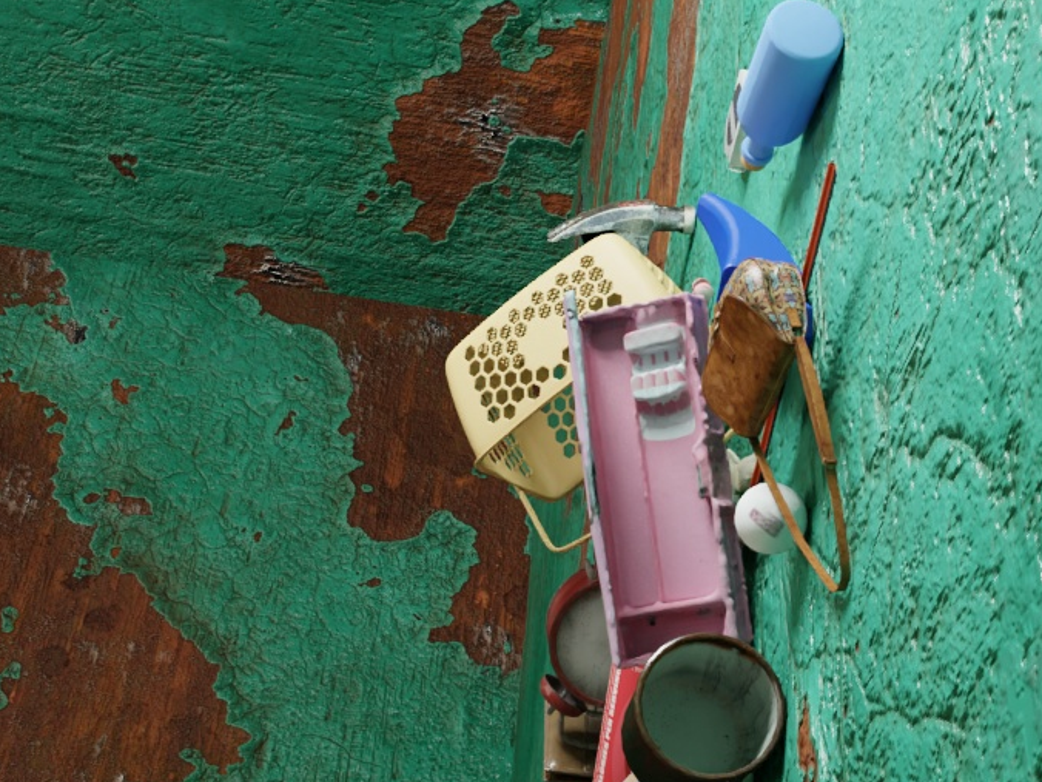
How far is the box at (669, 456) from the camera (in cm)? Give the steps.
Opposite edges: (577, 299), (629, 666)
Physical size: about 22.8 cm
Size in the image = sqrt((629 - 577)^2 + (666 - 299)^2) = 371 px
Focal length: about 1410 px
Distance from the camera = focal length * physical size / size in the image = 1410 * 22.8 / 371 = 86.7 cm
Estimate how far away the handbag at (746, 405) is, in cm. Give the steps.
Opposite edges: (769, 259), (832, 592)
Physical size: about 17.8 cm
Size in the image = sqrt((832 - 769)^2 + (592 - 259)^2) = 339 px
Distance from the camera = focal length * physical size / size in the image = 1410 * 17.8 / 339 = 74.0 cm
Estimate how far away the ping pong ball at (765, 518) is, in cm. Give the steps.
Opposite edges: (764, 482), (764, 555)
Physical size: about 4.1 cm
Size in the image = 555 - 482 = 73 px
Distance from the camera = focal length * physical size / size in the image = 1410 * 4.1 / 73 = 79.2 cm
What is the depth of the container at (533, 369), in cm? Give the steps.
Opposite edges: (475, 465), (666, 274)
Physical size: about 19.3 cm
Size in the image = sqrt((666 - 475)^2 + (465 - 274)^2) = 270 px
Distance from the camera = focal length * physical size / size in the image = 1410 * 19.3 / 270 = 100.8 cm
